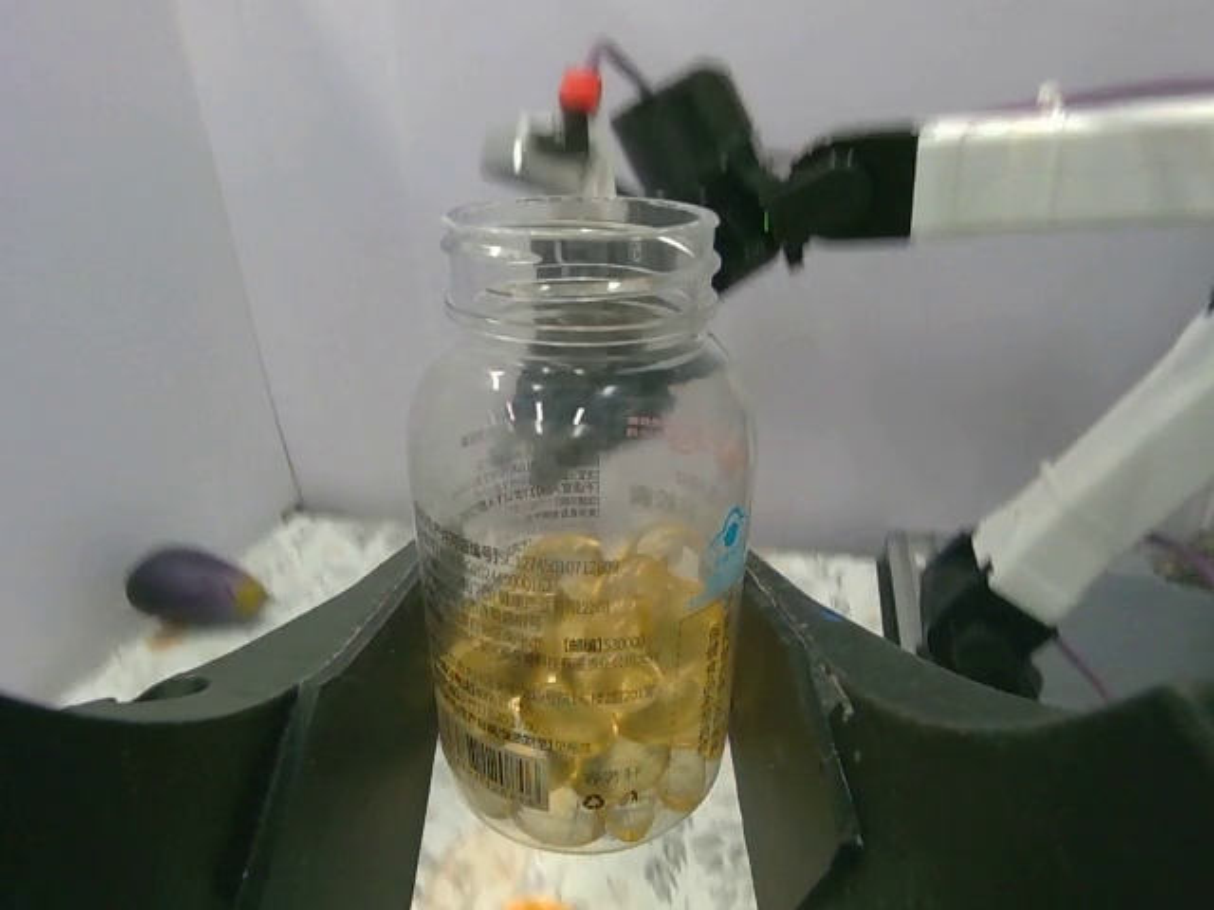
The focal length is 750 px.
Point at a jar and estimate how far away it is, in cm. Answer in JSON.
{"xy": [583, 440], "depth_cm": 9.6}
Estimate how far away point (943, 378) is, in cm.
71.6
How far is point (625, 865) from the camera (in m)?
0.469
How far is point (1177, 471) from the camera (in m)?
0.402
